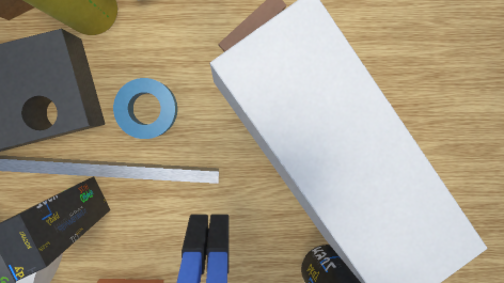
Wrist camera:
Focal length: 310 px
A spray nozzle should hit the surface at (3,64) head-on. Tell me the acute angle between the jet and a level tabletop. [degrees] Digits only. 90
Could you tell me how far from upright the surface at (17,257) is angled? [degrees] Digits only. 90
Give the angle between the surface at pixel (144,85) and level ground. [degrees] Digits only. 1
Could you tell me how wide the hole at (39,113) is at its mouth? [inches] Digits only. 1.2
